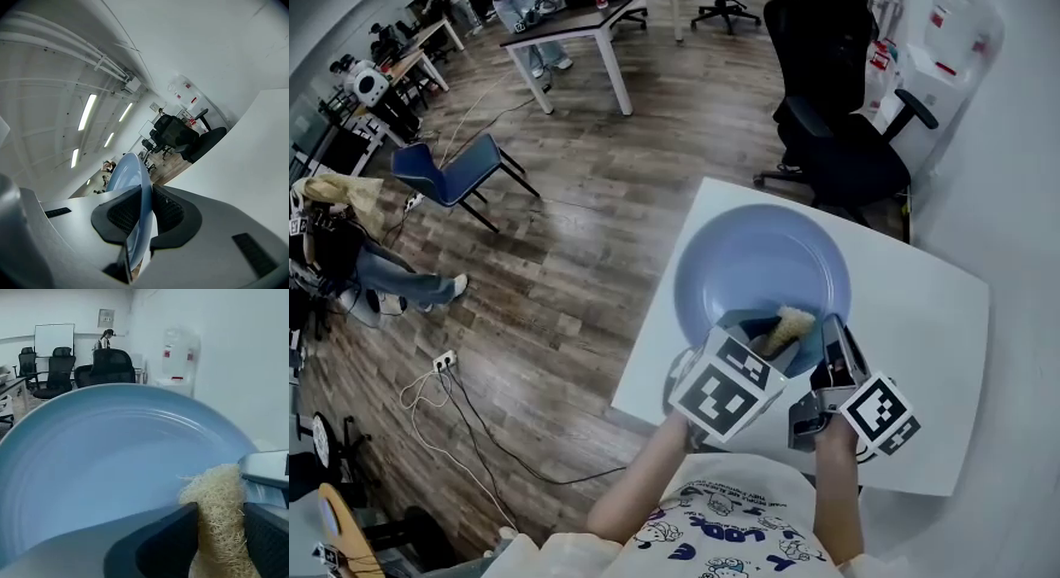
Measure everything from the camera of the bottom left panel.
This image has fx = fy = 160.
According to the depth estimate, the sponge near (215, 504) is nine centimetres from the camera.
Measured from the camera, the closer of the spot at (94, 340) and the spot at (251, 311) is the spot at (251, 311).
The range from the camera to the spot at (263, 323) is fifty-nine centimetres.
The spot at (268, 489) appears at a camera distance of twelve centimetres.
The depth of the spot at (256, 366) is sixty-nine centimetres.
